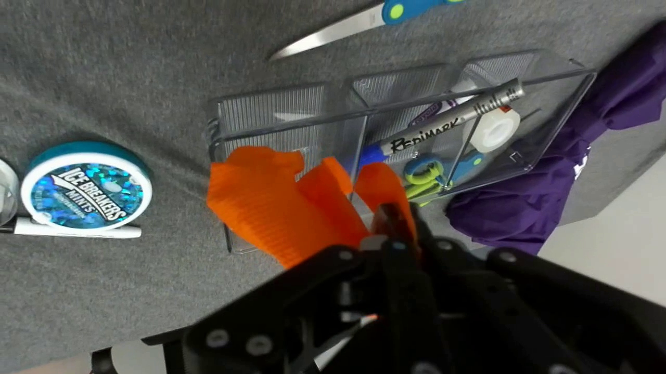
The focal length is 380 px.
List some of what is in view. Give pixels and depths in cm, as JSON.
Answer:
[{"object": "orange glove", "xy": [281, 202], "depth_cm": 16.6}, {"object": "container", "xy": [270, 137], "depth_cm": 31.4}, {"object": "Redimark marker", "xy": [443, 124], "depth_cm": 31.0}, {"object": "tape roll", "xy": [496, 130], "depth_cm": 40.6}]

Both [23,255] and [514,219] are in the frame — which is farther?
[514,219]

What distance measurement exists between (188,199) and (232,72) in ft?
0.411

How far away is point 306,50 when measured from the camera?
0.273 meters

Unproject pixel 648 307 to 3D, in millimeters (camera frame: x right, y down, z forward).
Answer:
(80, 30, 98)

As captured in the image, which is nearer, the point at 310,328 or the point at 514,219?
the point at 310,328

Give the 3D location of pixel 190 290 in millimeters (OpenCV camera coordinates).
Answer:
(-161, 114, 432)

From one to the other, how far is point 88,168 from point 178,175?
0.219 ft

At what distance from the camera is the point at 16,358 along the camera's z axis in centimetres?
39.8

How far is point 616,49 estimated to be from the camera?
1.361 feet

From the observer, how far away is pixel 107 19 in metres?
0.212

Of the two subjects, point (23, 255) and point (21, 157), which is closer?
point (21, 157)

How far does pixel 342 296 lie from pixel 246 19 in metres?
0.195

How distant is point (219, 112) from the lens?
0.281m

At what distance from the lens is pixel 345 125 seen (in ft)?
1.039

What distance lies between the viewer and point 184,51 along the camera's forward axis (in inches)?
9.46

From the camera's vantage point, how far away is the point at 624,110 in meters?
0.443

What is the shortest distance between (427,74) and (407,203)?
20.8 cm
